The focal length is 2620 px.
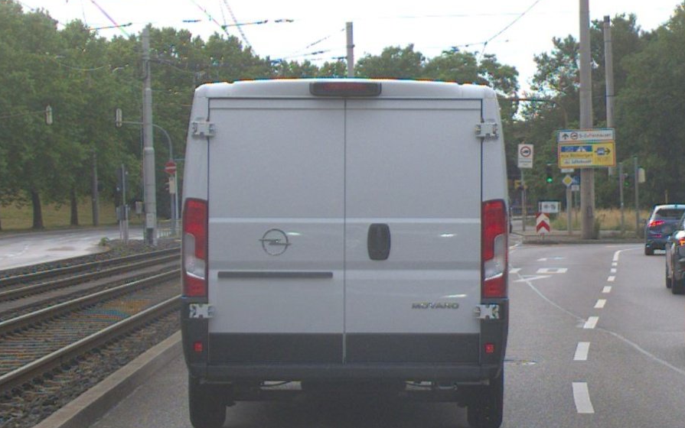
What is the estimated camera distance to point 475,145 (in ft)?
50.6

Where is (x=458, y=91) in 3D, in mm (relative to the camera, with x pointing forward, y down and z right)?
(15443, -719, 680)

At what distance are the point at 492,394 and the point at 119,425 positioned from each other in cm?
281

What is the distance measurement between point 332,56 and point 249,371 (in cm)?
191

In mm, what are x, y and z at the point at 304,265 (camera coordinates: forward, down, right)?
(15447, 302, -220)

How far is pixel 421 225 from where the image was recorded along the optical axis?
15412 millimetres

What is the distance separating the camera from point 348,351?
50.7ft

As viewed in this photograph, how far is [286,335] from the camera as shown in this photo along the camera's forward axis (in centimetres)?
1544

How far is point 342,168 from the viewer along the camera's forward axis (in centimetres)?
1545

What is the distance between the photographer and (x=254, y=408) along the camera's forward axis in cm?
1624

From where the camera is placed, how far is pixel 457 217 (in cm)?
1539

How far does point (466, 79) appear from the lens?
15.5m

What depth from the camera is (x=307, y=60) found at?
606 inches

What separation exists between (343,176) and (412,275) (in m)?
0.71

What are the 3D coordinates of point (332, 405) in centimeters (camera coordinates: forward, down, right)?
(1619, 118, -6)

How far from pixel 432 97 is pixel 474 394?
177 centimetres

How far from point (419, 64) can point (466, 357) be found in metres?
1.73
